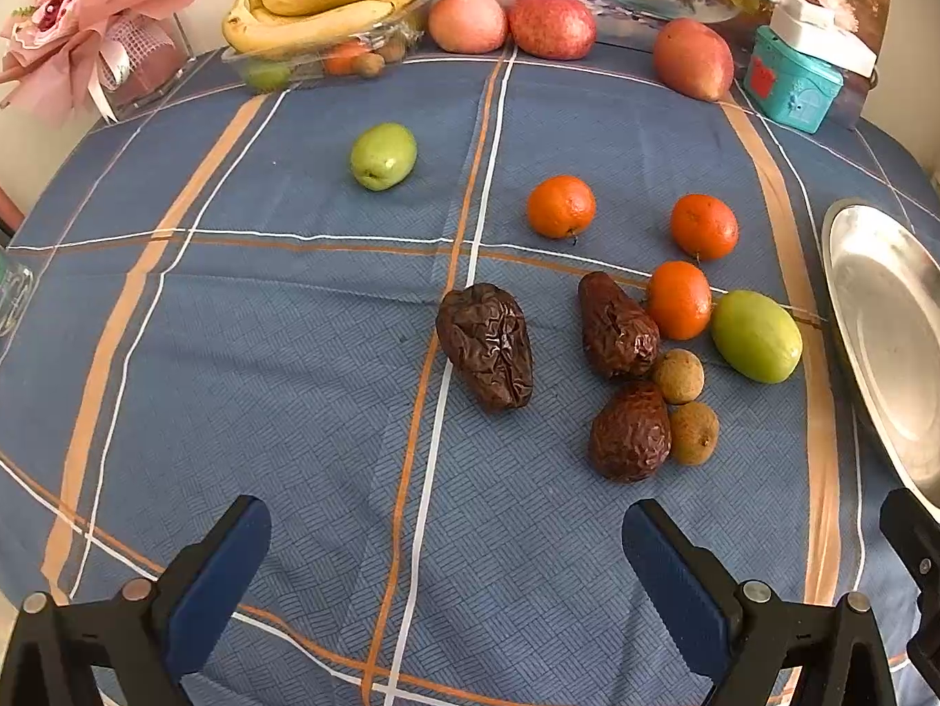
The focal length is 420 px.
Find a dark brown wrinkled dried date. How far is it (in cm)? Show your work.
Pixel: (479, 322)
Endpoints: (473, 285), (496, 410)
Span in the image = √((496 - 473)² + (410 - 285)²) = 127 px
Physical span ≈ 5.3 cm
Distance from the camera = focal length · physical span / span in the image = 420 · 5.3 / 127 = 17.5 cm
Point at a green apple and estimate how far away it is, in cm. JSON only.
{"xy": [384, 154], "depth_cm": 22.1}
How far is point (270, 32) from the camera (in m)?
0.26
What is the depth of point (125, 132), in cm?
36.3
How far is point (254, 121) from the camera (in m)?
0.30
